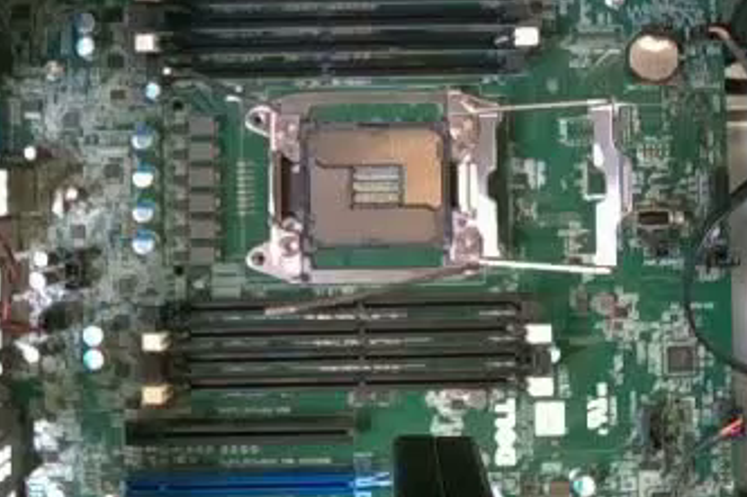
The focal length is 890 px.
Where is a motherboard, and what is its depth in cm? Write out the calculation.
Pixel: (338, 210)
Opposite edges: (10, 295), (687, 240)
Span in pixels = √((687 - 10)² + (295 - 240)²) = 679 px
Real span ≈ 27.3 cm
Depth = focal length × real span / span in pixels = 890 × 27.3 / 679 = 35.8 cm
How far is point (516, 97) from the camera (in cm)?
36.0
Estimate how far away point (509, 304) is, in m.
0.354
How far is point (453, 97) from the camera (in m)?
0.357
